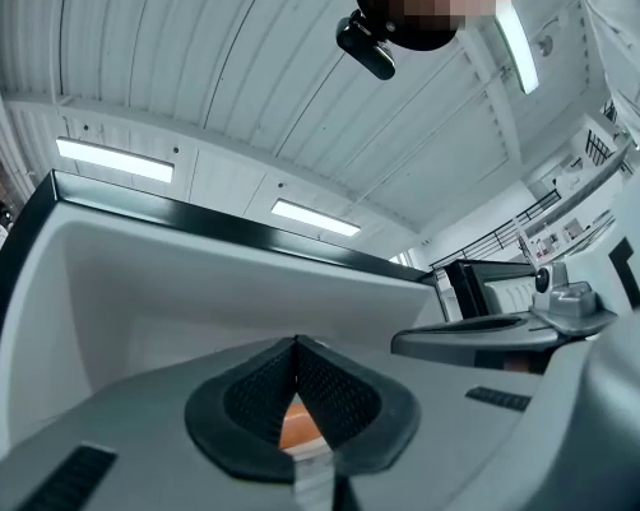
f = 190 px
The depth of the spot at pixel (421,209) is 3.0 meters.
The photo places the spot at pixel (464,195) at a depth of 2.7 meters.
The real-world distance between the spot at pixel (421,209) and the spot at pixel (356,212) is approximately 1.2 meters.
The straight-line distance between the spot at pixel (293,151) and the spot at pixel (464,195) is 2.8 meters.
Along the camera's viewing axis, the spot at pixel (293,151) is 1.7 meters out.
The z-distance from the camera to the spot at pixel (458,131) is 1.7 meters.
Measured from the camera, the closer of the spot at pixel (356,212) and the spot at pixel (353,172) is the spot at pixel (353,172).
